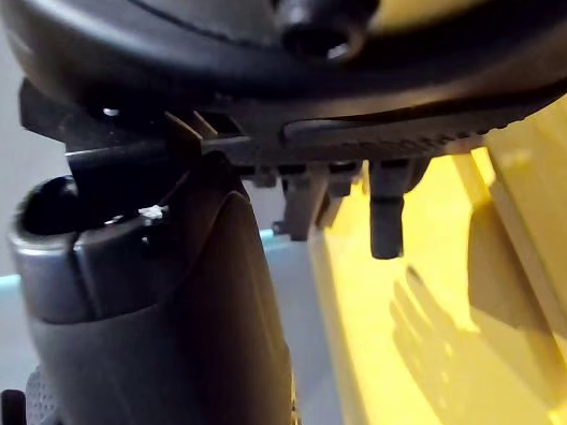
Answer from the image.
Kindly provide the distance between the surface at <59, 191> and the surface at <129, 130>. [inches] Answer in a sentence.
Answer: The straight-line distance between the surface at <59, 191> and the surface at <129, 130> is 0.7 in.
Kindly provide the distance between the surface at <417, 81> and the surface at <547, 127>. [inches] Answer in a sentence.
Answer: The straight-line distance between the surface at <417, 81> and the surface at <547, 127> is 2.9 in.
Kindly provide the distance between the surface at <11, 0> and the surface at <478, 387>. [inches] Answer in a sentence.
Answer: The straight-line distance between the surface at <11, 0> and the surface at <478, 387> is 8.8 in.
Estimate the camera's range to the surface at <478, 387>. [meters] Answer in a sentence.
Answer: From where the picture was taken, the surface at <478, 387> is about 0.167 m away.
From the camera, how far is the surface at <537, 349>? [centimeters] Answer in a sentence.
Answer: The surface at <537, 349> lies at roughly 14.5 cm from the camera.
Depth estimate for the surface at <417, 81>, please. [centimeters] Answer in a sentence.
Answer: Looking through the camera, the surface at <417, 81> is about 6.0 cm away.
